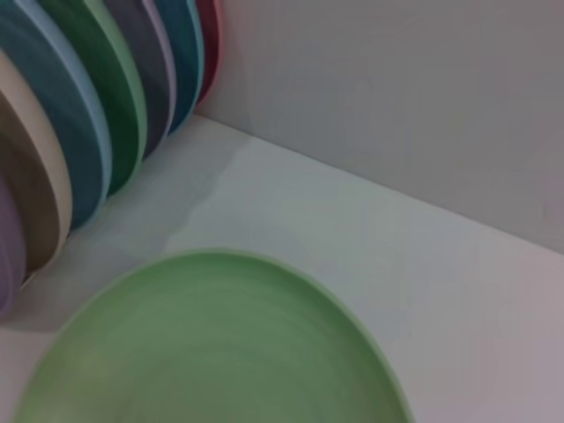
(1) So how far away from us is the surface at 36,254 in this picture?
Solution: 0.319 meters
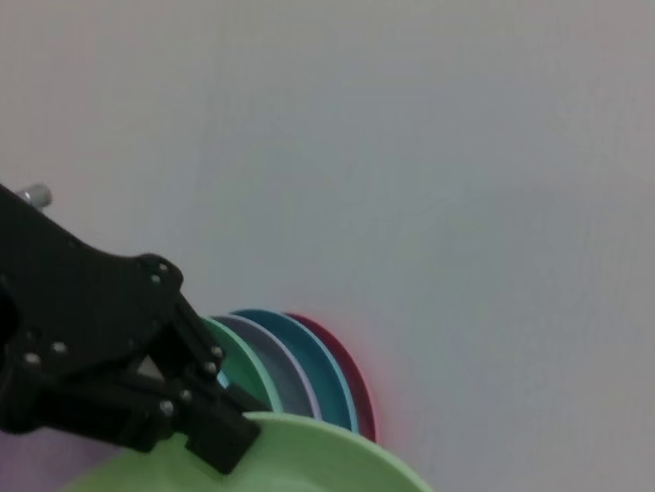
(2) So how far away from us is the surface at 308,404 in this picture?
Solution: 0.488 meters
